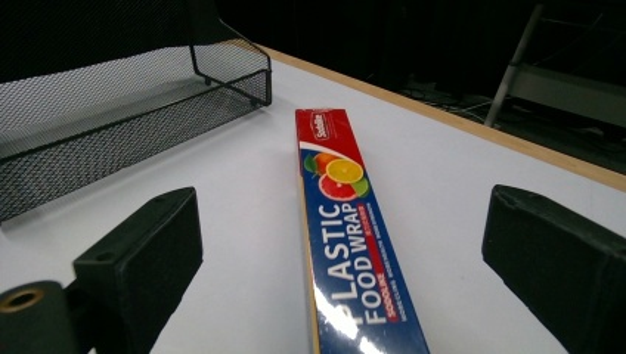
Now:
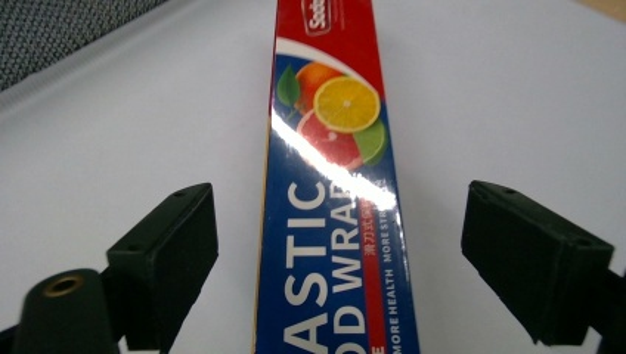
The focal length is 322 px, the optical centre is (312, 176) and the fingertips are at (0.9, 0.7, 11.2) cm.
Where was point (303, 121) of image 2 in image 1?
[321, 179]
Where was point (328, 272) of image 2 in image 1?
[347, 243]
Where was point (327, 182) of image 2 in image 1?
[339, 204]
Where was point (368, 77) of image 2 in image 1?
[354, 159]
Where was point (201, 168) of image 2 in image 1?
[243, 223]
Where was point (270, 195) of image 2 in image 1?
[309, 210]
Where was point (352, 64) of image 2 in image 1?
[344, 153]
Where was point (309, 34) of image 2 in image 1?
[317, 140]
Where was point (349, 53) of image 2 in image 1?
[341, 148]
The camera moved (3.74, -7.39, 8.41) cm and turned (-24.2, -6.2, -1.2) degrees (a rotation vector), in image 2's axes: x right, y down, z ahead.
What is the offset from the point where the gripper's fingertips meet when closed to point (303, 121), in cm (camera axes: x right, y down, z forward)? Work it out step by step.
Match in image 1: (321, 179)
Lens distortion: small
Corrected for the turn = (321, 179) rotated by (24.2, 6.2, 1.2) degrees = (361, 35)
Parallax in y = 35 − 121 = -86 px
Pixels from centre = 35 − 176 = -141 px
Depth = (focal length × move down − pixels from centre × move ahead) / parallax = (322 × (-7.39) − (-141) × 8.41) / (-86) = (-2379.58 − (-1185.81)) / (-86) = -1193.77 / (-86) = 13.9 cm
Right of the camera = (x − centre x) × depth / focal length = (303 − 312) × 13.9 / 322 = -0.4 cm
Down from the camera = (y − centre y) × depth / focal length = (121 − 176) × 13.9 / 322 = -2.4 cm
From the fingertips = (right, down, depth) − fingertips = (-0.4, -2.4, 13.9) − (0.9, 0.7, 11.2) = (-1.3, -3.1, 2.7) cm
Between the fingers? no
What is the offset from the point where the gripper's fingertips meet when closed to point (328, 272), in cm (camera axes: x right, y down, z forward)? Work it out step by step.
Match in image 1: (347, 243)
Lens distortion: small
Corrected for the turn = (347, 243) rotated by (24.2, 6.2, 1.2) degrees = (383, 106)
Parallax in y = 106 − 272 = -166 px
Pixels from centre = 106 − 176 = -70 px
Depth = (focal length × move down − pixels from centre × move ahead) / parallax = (322 × (-7.39) − (-70) × 8.41) / (-166) = (-2379.58 − (-588.7)) / (-166) = -1790.88 / (-166) = 10.8 cm
Right of the camera = (x − centre x) × depth / focal length = (328 − 312) × 10.8 / 322 = 0.5 cm
Down from the camera = (y − centre y) × depth / focal length = (272 − 176) × 10.8 / 322 = 3.2 cm
From the fingertips = (right, down, depth) − fingertips = (0.5, 3.2, 10.8) − (0.9, 0.7, 11.2) = (-0.4, 2.5, -0.4) cm
Between the fingers? no
